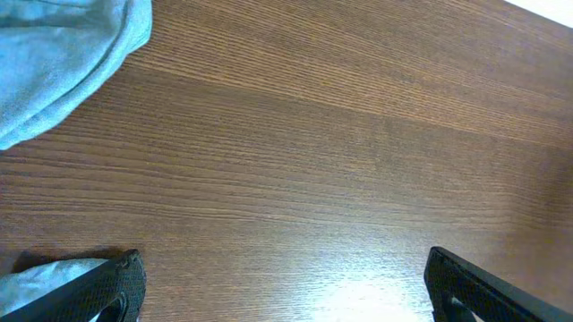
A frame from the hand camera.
In the comparison between the surface at x=158, y=73 and the surface at x=361, y=110, the closer to the camera is the surface at x=158, y=73.
The Euclidean distance from the surface at x=27, y=100 to the surface at x=109, y=45 measures 2 inches.
The depth at the surface at x=27, y=100 is 6 inches.
The distance between the lens and the surface at x=395, y=197 is 11 inches.
Taking depth into account, the surface at x=115, y=187 and the surface at x=361, y=110 are 8 inches apart.
